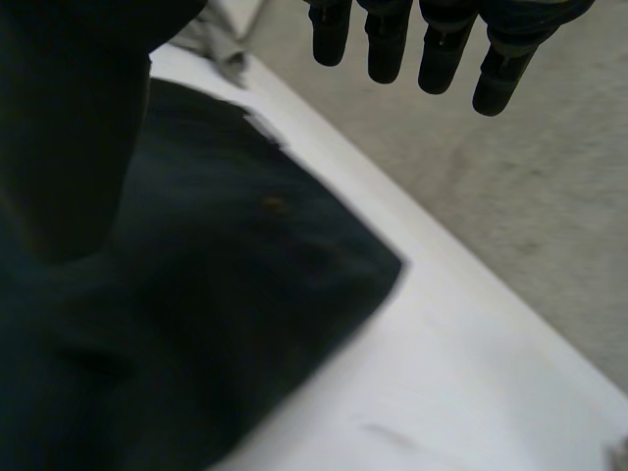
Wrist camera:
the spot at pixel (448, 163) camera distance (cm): 69.5
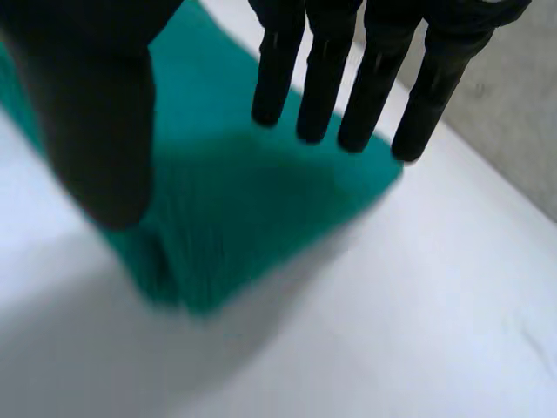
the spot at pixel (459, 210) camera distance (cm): 38.2
